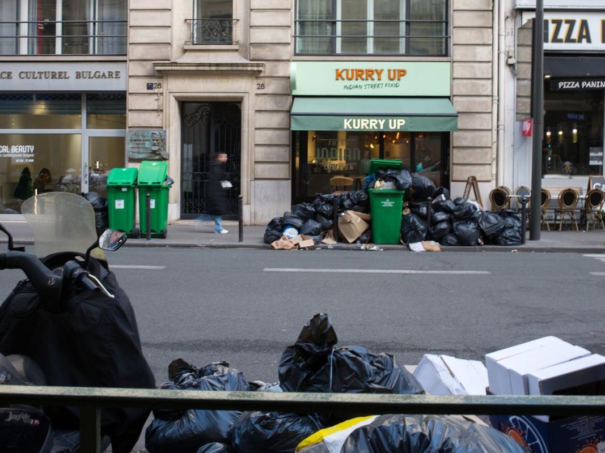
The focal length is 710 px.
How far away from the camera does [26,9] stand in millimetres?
18556

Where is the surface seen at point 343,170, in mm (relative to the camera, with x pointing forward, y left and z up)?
(18076, -1045, 1431)

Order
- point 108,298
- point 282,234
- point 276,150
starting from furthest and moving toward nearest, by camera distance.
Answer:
point 276,150, point 282,234, point 108,298

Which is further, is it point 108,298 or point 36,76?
point 36,76

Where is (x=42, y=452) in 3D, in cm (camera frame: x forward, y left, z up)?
(247, 91, -80)

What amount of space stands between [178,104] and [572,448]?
53.0ft

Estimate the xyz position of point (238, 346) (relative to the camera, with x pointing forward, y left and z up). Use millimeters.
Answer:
(6056, 551, -1036)

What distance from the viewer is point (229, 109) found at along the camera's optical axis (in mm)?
18073

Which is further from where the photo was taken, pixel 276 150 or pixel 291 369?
pixel 276 150

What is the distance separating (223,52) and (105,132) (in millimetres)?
3716

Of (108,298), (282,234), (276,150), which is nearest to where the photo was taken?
(108,298)

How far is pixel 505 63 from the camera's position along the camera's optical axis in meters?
17.6

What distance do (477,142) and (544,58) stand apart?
2654mm

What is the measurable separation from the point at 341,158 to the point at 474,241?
5411mm

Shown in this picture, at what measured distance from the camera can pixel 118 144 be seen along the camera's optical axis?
1827 cm

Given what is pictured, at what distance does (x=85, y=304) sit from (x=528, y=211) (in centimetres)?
1520

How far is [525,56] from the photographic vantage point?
17425 millimetres

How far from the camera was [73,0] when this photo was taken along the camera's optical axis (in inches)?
731

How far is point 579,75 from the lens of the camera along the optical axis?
55.9ft

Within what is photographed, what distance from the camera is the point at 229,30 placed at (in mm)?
17839

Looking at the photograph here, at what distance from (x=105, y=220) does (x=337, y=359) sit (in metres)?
12.5

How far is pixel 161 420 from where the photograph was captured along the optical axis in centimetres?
331

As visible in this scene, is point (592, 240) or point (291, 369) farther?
point (592, 240)
